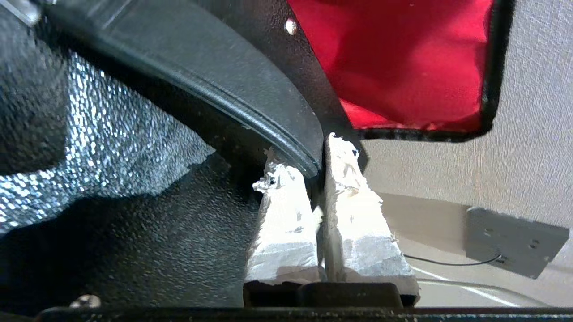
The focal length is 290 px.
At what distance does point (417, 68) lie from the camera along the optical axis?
0.18 metres

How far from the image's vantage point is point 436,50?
166 millimetres

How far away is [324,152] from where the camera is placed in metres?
0.12

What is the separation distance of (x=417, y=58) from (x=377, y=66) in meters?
0.03

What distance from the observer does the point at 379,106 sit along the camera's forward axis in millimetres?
221

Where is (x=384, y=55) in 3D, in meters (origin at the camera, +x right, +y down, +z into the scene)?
(0.062, -0.069, 0.184)

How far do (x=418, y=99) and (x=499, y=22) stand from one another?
0.215 feet

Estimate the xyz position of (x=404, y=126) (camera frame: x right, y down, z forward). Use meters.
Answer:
(0.093, -0.029, 0.227)

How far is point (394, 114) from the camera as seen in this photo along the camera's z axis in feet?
0.73

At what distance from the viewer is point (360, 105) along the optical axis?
23.0 centimetres

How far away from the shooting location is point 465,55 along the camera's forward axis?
162 millimetres

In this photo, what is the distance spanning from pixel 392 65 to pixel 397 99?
0.03m

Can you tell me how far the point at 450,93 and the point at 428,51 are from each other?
0.114 ft

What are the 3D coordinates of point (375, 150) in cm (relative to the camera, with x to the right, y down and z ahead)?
(9.4, -1.3, 30.9)

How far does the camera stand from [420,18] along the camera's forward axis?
0.15 meters

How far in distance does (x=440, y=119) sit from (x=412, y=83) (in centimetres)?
3.8

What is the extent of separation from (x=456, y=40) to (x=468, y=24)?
0.43 inches

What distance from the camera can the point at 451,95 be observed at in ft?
0.61
